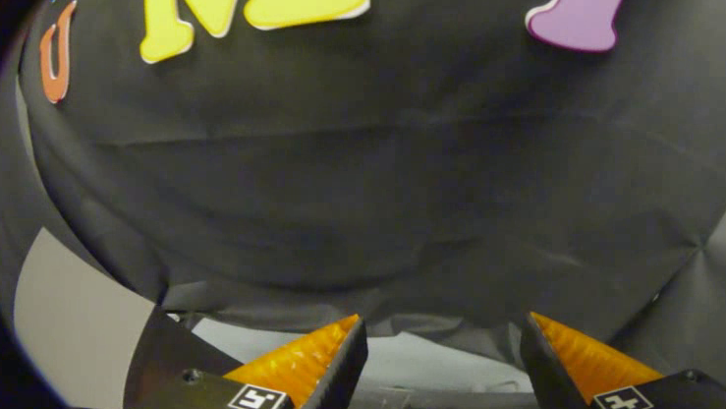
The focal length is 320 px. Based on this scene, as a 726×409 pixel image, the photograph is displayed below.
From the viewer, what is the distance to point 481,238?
62.4 cm

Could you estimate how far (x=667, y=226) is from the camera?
34.3cm

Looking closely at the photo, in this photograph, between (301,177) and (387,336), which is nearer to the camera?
(301,177)

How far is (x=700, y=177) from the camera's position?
0.26 m

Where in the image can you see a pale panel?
(74, 327)

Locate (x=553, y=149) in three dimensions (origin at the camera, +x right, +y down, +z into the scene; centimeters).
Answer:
(28.9, -9.9, 41.8)

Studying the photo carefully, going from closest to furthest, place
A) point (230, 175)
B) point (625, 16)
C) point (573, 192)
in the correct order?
point (625, 16) < point (573, 192) < point (230, 175)

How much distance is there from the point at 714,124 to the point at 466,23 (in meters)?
0.39

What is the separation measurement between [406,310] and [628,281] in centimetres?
70.7

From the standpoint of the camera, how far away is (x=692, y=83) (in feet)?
0.70

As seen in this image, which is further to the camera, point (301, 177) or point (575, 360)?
point (301, 177)

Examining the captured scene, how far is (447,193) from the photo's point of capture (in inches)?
20.97

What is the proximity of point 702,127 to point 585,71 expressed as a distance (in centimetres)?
21.1

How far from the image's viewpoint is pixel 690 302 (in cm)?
29.5

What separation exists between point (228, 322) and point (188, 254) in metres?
0.52

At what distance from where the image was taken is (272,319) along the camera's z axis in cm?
115.8

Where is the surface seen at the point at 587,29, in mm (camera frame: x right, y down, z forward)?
(259, -259, 259)

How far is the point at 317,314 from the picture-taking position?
110.2cm
